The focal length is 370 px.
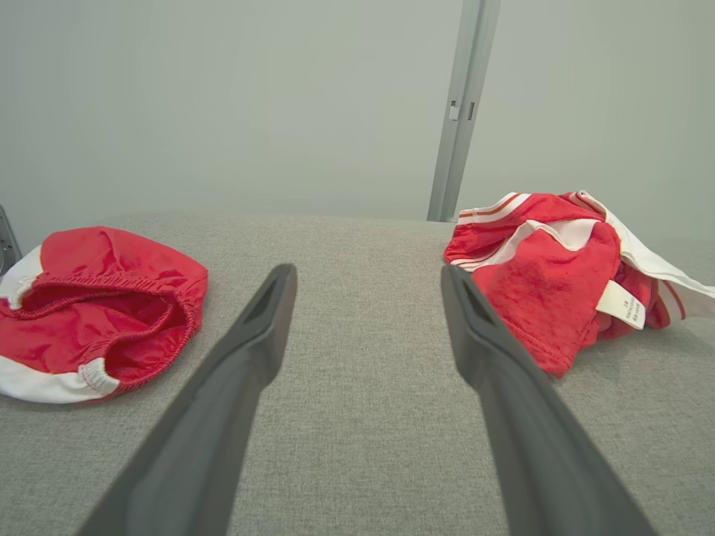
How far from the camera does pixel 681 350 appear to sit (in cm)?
30.5

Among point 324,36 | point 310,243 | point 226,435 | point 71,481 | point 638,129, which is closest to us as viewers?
point 226,435

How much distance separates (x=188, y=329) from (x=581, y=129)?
866mm

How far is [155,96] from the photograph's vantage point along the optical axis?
0.694 meters

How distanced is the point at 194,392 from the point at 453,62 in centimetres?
78.4

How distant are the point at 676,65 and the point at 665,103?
77 millimetres

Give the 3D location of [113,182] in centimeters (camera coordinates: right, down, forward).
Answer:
(-53.0, -18.6, 77.5)

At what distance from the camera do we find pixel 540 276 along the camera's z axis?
279mm

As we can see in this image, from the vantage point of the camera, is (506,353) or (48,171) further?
(48,171)

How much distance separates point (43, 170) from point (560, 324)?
0.988 meters

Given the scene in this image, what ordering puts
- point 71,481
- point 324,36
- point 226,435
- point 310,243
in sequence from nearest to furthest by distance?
point 226,435, point 71,481, point 310,243, point 324,36

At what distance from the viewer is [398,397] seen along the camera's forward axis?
0.249 meters

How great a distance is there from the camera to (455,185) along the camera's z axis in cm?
82.7

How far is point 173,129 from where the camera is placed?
72.7 cm

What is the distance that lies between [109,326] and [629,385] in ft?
1.249

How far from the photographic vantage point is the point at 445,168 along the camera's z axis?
2.630 ft

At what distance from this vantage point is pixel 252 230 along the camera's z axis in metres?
0.445

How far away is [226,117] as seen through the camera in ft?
2.370

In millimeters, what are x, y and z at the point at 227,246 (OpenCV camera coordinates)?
(-144, -24, 404)

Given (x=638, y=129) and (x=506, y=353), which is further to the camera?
(x=638, y=129)

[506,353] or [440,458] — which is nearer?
[506,353]

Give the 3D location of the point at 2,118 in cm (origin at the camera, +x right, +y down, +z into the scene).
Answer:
(-72.0, -30.2, 69.4)

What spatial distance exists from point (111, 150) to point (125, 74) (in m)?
0.161
